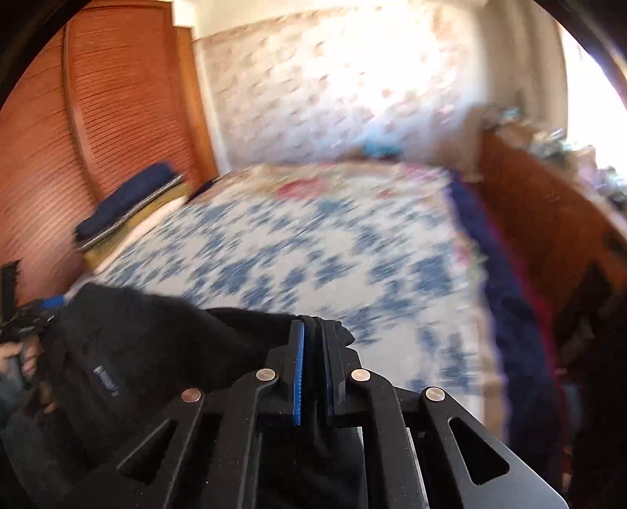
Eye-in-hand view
need distance the bed at (333, 243) to the point at (198, 76)
Measure in millimetres. No need to be exact.
about 2288 millimetres
